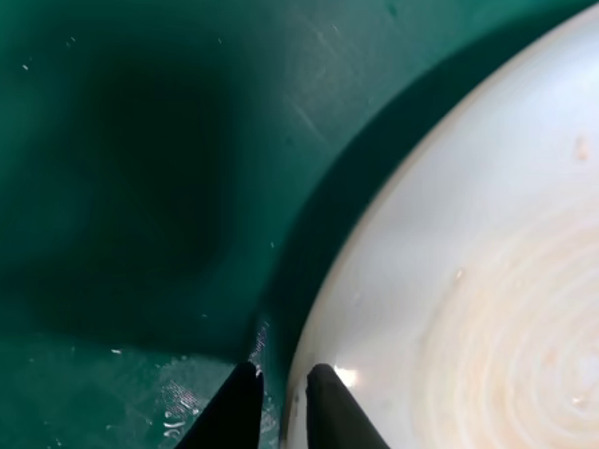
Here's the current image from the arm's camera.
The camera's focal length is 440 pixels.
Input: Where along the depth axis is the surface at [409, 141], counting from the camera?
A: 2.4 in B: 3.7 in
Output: B
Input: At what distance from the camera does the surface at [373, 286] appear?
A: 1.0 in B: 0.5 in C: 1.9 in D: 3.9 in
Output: D
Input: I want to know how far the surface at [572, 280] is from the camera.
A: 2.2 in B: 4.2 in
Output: B
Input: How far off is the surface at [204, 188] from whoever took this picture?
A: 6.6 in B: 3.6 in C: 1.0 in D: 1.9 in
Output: B
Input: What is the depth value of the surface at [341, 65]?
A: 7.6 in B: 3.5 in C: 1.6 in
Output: B
